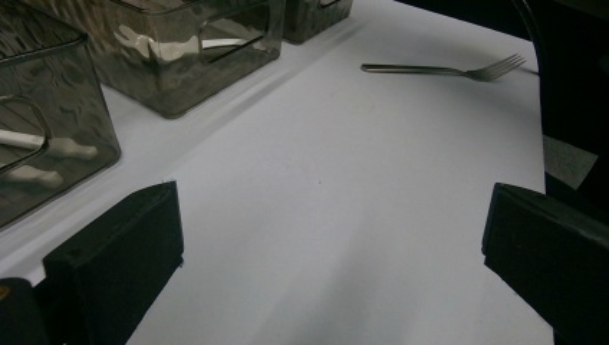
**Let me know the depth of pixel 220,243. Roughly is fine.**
In camera coordinates, pixel 220,243 has a depth of 0.17 metres.

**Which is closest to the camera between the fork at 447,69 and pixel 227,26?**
Of pixel 227,26 and the fork at 447,69, the one nearer the lens is pixel 227,26.

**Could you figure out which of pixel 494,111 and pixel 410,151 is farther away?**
Between pixel 494,111 and pixel 410,151, the object deeper in the scene is pixel 494,111.

